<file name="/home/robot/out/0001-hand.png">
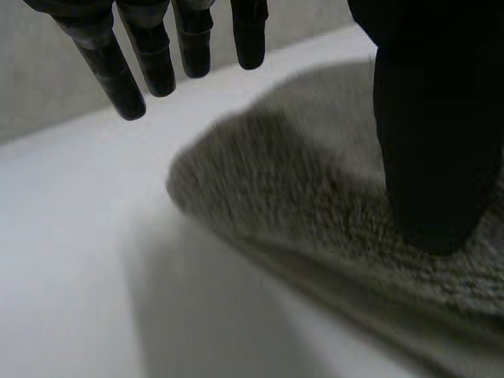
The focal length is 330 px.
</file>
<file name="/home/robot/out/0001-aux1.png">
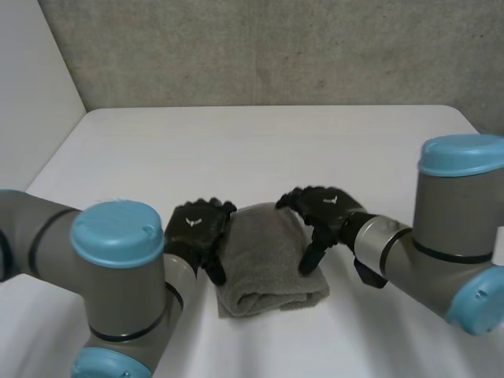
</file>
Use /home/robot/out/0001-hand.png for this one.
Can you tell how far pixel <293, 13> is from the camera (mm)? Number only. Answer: 756
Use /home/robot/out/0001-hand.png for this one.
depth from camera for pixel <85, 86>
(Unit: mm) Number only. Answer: 624
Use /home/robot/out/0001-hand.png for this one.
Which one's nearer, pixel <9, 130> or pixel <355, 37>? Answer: pixel <9, 130>
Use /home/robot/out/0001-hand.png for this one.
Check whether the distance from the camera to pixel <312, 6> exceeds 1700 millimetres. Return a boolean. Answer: false
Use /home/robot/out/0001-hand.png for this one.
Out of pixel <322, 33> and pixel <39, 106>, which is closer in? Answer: pixel <39, 106>
